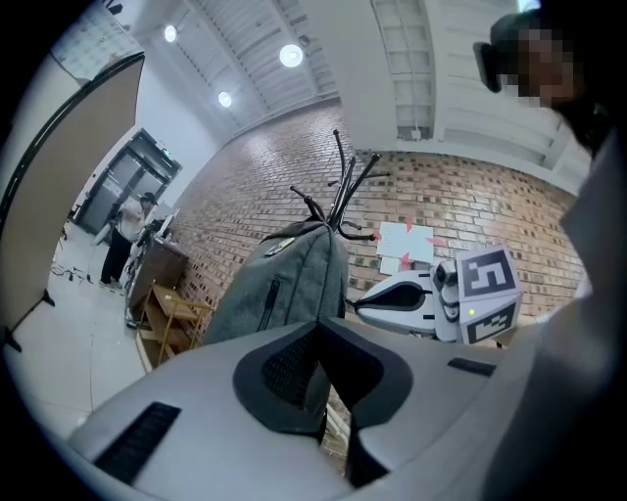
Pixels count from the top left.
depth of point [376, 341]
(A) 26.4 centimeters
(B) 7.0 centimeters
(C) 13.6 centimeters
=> (B) 7.0 centimeters
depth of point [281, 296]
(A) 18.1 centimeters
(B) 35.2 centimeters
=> (A) 18.1 centimeters
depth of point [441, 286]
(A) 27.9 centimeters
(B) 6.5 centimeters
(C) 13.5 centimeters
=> (C) 13.5 centimeters
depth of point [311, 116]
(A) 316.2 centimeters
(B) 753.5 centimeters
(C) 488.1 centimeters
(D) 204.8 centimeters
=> (D) 204.8 centimeters
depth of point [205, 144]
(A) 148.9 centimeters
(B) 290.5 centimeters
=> (B) 290.5 centimeters
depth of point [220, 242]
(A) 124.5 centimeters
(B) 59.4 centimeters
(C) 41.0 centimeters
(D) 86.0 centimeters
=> (A) 124.5 centimeters
